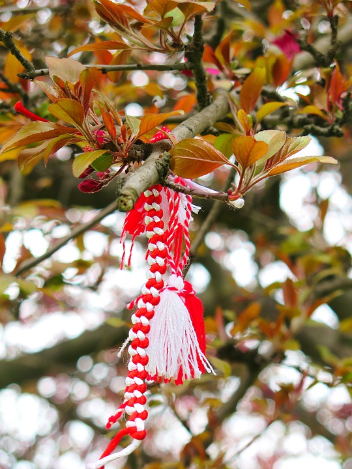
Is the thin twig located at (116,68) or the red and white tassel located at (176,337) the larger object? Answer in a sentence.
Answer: When the red and white tassel located at (176,337) is compared to the thin twig located at (116,68), the one with the greater longest dimension is the thin twig.
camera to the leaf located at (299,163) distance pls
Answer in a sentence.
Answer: Seen from the camera, the leaf located at (299,163) lies at a depth of 0.329 meters.
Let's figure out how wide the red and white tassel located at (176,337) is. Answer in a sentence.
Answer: The real width of the red and white tassel located at (176,337) is roughly 0.028 meters.
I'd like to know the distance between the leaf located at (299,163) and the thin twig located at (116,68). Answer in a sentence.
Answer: The distance from the leaf located at (299,163) to the thin twig located at (116,68) is 0.132 meters.
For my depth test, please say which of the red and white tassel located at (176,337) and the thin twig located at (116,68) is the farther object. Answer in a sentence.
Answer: Comparing the red and white tassel located at (176,337) with the thin twig located at (116,68), the object at greater depth is the thin twig.
